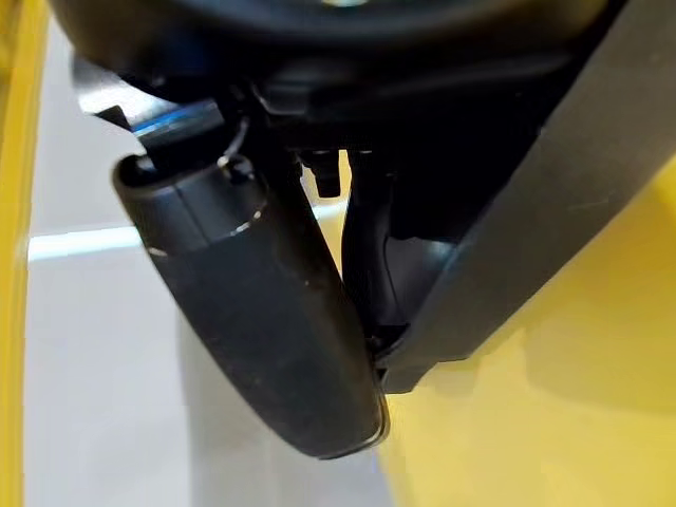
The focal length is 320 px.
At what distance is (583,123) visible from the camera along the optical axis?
5.5 cm

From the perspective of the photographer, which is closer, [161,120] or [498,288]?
[161,120]

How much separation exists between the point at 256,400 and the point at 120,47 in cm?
7.0

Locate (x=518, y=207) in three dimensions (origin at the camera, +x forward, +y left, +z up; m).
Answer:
(0.065, -0.037, 0.011)

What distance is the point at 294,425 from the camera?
78 millimetres

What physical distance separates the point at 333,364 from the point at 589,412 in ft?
0.398

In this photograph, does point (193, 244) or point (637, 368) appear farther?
point (637, 368)

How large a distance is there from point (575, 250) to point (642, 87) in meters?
0.034

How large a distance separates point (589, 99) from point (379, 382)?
76 mm

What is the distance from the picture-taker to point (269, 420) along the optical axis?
0.078 metres

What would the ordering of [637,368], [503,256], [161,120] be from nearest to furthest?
[161,120], [503,256], [637,368]

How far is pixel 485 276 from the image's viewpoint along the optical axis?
0.250ft

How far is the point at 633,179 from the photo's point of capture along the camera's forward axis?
0.204 ft

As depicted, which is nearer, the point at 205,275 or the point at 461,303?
the point at 205,275

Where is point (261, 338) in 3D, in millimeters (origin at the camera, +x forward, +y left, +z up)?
(64, 15, -15)

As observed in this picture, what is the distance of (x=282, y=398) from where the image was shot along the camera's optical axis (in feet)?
0.240

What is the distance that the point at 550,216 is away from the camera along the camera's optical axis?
0.219 feet

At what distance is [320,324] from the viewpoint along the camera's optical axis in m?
0.067

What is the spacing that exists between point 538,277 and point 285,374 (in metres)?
0.064

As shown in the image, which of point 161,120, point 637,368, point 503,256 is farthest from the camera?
point 637,368

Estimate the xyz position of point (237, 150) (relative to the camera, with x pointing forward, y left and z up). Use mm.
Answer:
(52, 16, 18)

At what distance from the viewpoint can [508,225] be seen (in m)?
0.067

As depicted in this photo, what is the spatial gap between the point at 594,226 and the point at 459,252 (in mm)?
29
